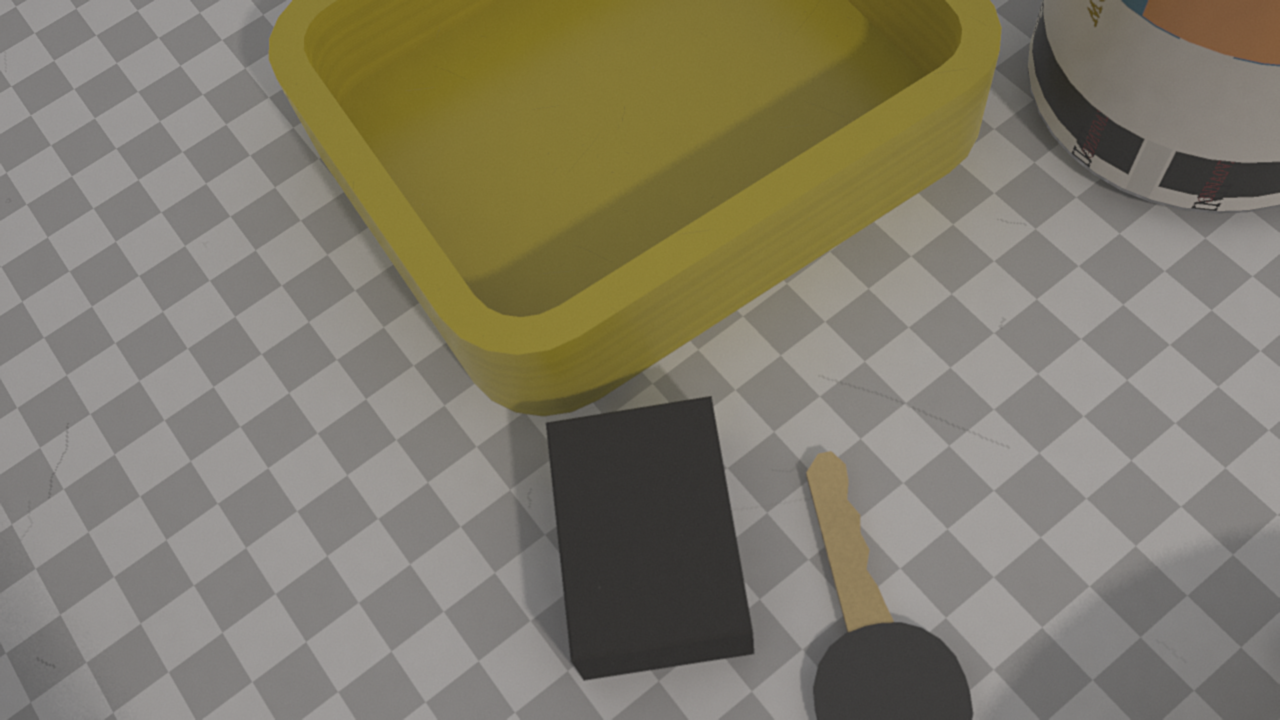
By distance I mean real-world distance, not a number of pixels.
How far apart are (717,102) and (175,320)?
119 millimetres

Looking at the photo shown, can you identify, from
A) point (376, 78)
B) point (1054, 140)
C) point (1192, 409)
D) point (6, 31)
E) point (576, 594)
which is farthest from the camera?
point (6, 31)

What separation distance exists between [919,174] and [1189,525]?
80 mm

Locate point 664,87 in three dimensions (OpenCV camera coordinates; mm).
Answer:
(5, -57, 253)

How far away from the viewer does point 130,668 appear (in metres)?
0.211

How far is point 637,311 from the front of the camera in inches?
8.17

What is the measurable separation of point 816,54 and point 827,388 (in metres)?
0.076

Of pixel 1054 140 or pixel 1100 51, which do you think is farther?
pixel 1054 140

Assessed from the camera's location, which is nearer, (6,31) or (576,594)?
(576,594)

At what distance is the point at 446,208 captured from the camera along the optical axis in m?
0.244

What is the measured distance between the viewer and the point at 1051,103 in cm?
23.2

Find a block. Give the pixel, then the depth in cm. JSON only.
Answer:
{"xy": [647, 540], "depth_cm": 19.6}

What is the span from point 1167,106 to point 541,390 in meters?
0.119

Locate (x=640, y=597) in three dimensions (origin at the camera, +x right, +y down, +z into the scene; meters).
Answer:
(0.000, 0.038, 0.192)

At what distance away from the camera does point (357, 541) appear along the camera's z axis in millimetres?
218

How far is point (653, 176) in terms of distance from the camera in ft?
0.797

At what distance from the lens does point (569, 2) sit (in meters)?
0.266

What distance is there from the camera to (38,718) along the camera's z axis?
0.209 meters
